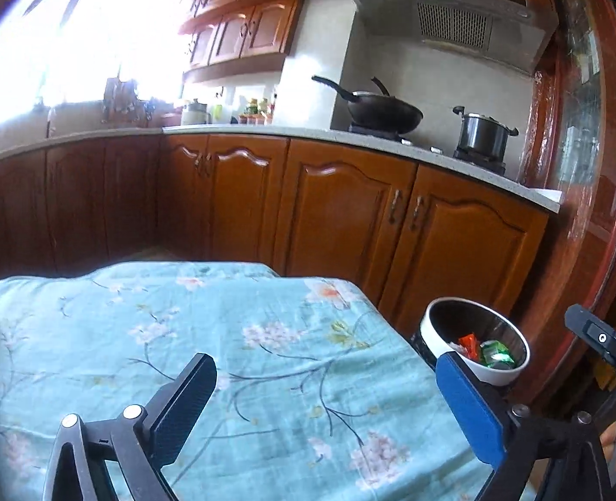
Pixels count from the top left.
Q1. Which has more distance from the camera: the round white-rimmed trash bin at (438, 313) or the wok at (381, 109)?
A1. The wok sits farther back.

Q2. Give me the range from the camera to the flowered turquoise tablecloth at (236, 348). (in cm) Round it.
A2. Approximately 30 cm.

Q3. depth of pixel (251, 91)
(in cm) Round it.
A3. Roughly 165 cm.

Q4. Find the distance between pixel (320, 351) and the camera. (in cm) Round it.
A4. Approximately 32 cm.

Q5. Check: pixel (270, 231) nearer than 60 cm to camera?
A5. No

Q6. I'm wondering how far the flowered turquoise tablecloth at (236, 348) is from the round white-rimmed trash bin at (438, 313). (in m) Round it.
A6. Best guess: 0.36 m.

